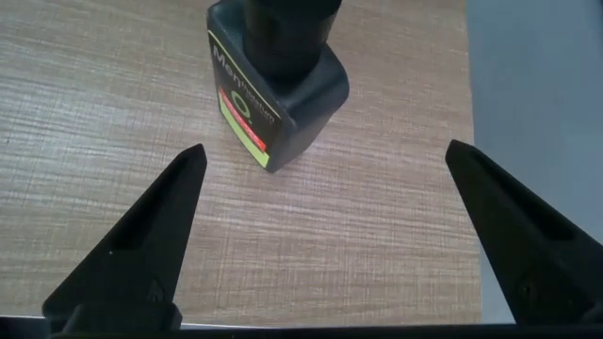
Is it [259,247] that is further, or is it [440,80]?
[440,80]

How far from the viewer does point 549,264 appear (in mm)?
70

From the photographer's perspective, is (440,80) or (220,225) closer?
(220,225)

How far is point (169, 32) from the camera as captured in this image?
22.8 cm

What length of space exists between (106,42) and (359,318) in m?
0.26

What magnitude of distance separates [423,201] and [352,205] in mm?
60

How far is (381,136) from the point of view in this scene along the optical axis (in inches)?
9.73

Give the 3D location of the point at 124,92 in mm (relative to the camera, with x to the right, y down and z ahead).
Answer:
(-122, -52, 211)

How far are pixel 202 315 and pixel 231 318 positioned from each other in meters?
0.02

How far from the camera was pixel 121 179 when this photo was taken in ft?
0.65

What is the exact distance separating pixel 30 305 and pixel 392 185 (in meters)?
0.24

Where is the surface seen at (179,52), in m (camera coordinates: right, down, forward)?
(-0.090, -0.085, 0.226)

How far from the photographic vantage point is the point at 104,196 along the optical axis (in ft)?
0.64

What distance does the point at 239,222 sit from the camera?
0.21m

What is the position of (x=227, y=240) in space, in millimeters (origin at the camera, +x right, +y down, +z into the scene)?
(-49, 48, 203)

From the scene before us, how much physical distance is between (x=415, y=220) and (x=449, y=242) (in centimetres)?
3.3

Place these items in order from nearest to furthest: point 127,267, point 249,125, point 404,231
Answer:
1. point 127,267
2. point 249,125
3. point 404,231

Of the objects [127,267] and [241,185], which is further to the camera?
[241,185]

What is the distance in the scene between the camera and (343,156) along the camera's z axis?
9.27 inches

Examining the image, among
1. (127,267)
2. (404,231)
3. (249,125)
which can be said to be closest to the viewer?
(127,267)

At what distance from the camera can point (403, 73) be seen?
0.874ft

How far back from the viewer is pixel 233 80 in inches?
5.81

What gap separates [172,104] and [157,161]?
0.04 metres
